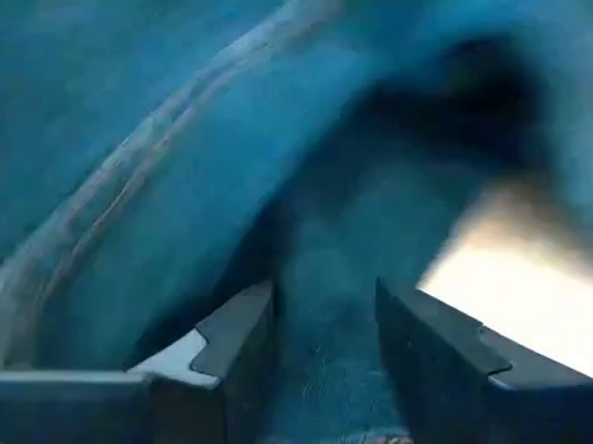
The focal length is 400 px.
- Any idea how far the point at x=344, y=264 is from the point at x=243, y=400?
(A) 6.0 centimeters
(B) 10.6 centimeters
- (A) 6.0 centimeters
- Measured from the camera, is the point at x=261, y=67 farther than the point at x=243, y=400?
(A) No
(B) Yes
- (B) Yes
- How far off is the point at x=51, y=88 from whoever took this picture?
(A) 33.6 centimeters
(B) 61.6 centimeters
(C) 18.3 centimeters
(D) 10.0 centimeters
- (D) 10.0 centimeters
- Give the range difference of the point at x=344, y=264 relative to the point at x=36, y=260.
(A) 1.8 centimeters
(B) 3.0 centimeters
- (B) 3.0 centimeters
- Checking: how far is the point at x=328, y=280 from my camera right now?
(A) 11.9 centimeters
(B) 22.5 centimeters
- (A) 11.9 centimeters
- Is the point at x=319, y=90 more distant from the camera than 6 centimeters?
(A) No
(B) Yes
- (B) Yes
- Please give distance of the point at x=328, y=280 from the point at x=319, y=90.
(A) 5.5 centimeters
(B) 2.6 centimeters
- (A) 5.5 centimeters
